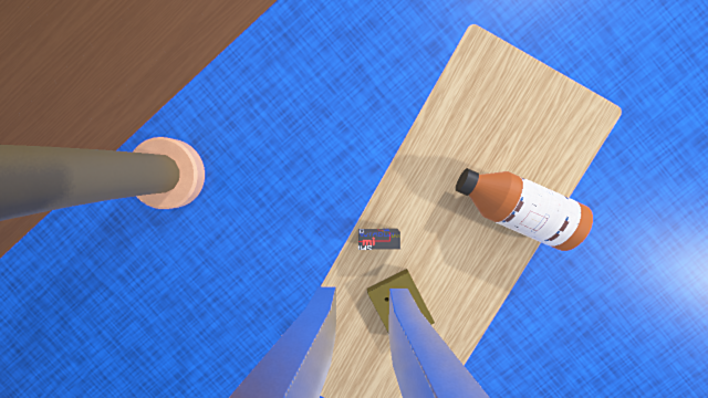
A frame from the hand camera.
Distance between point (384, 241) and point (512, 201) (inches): 5.9 in
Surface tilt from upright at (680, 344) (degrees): 90 deg
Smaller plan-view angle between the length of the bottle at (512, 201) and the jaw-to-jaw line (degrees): 23 deg
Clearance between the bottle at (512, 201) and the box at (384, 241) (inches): 3.2 in
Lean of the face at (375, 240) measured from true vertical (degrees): 90 deg
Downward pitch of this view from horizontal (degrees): 85 deg
